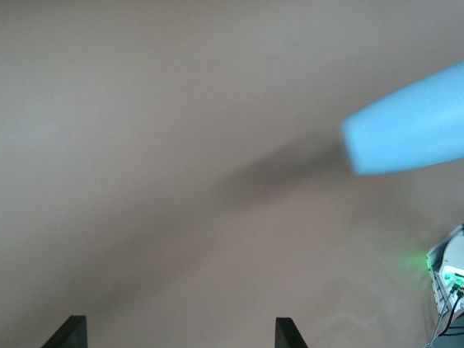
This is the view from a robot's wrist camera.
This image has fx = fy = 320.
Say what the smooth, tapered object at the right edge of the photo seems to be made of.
Probably plastic
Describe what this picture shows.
A smooth blue object reaches in from the right over a plain greyish-brown surface, with a device with wires and a green glow at the lower right and two dark gripper tips at the bottom edge.
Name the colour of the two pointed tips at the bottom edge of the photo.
Black or very dark grey
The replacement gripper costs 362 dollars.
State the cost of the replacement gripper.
362 dollars
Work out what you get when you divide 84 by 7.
84 divided by 7 is 12.
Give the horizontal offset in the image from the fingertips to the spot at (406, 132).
0.194 meters to the right.
